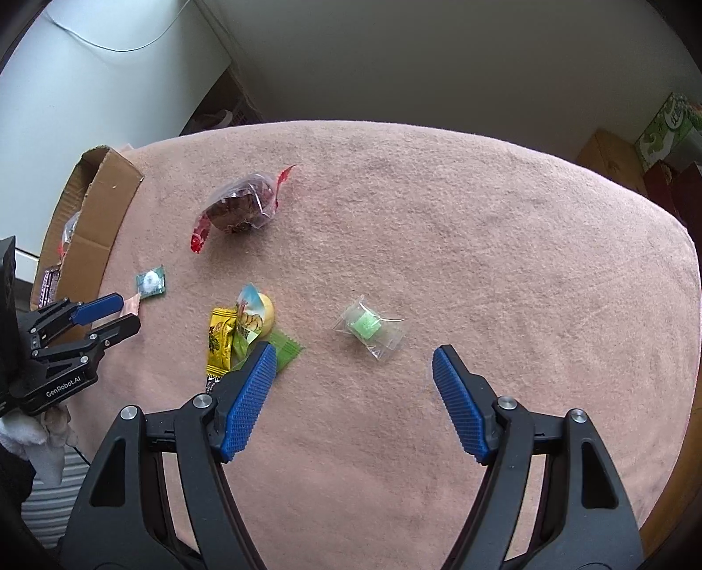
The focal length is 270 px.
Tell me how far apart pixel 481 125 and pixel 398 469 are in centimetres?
74.2

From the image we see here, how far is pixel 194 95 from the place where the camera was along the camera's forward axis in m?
0.429

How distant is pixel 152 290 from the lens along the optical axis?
0.185m

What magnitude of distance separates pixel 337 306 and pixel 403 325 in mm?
39

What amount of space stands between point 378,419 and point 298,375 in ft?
0.174

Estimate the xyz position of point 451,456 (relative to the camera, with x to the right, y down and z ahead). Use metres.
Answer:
(0.057, 0.098, 0.124)

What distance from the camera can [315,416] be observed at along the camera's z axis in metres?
0.145

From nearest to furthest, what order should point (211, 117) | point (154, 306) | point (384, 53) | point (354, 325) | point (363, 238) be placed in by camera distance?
1. point (354, 325)
2. point (363, 238)
3. point (154, 306)
4. point (384, 53)
5. point (211, 117)

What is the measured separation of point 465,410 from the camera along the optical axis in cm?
7.6

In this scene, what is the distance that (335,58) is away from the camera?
1.515 ft

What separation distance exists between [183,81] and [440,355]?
2.223 ft

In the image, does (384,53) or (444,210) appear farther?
(384,53)

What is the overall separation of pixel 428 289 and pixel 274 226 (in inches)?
4.23

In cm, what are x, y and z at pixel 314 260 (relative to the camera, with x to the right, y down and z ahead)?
(-2.3, -1.5, 16.5)

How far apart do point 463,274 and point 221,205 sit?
150 mm

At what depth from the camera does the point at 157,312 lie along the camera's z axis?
0.604ft

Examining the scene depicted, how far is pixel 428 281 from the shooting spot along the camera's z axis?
14.9 centimetres

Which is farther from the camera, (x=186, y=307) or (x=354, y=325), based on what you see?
(x=186, y=307)

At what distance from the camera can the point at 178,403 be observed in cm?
16.3

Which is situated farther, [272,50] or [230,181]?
[272,50]

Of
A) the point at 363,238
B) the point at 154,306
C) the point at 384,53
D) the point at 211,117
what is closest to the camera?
the point at 363,238

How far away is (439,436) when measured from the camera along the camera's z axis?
5.08 inches

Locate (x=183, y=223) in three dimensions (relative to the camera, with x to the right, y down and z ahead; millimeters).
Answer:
(-143, -51, 197)
